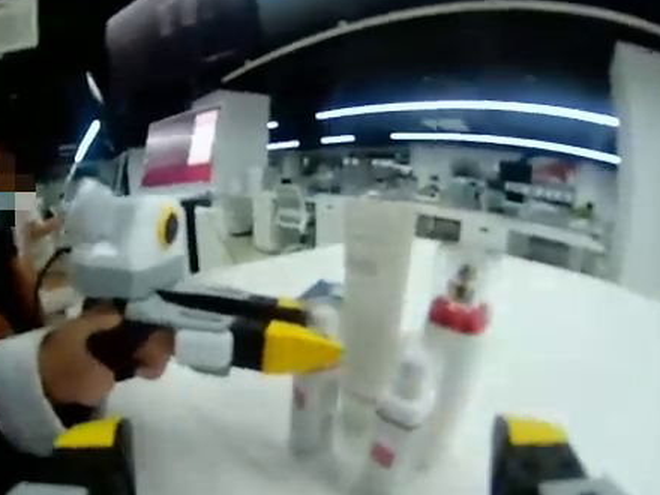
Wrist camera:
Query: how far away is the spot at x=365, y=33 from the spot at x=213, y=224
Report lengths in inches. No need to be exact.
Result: 110 inches
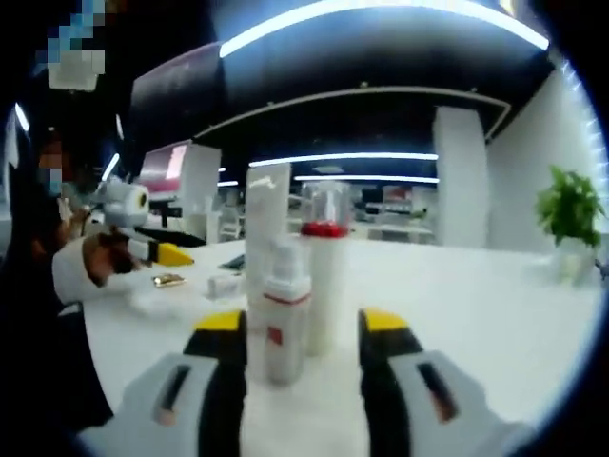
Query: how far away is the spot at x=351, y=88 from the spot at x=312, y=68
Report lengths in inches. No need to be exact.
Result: 25 inches
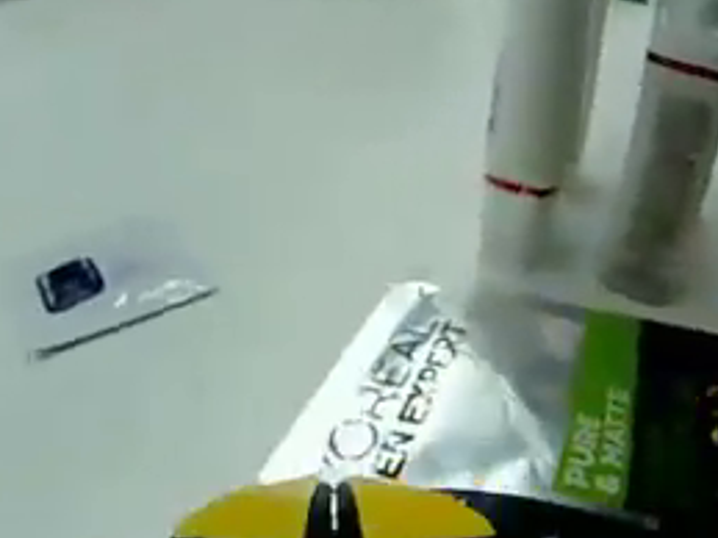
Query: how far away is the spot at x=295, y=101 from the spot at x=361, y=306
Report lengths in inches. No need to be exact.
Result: 8 inches
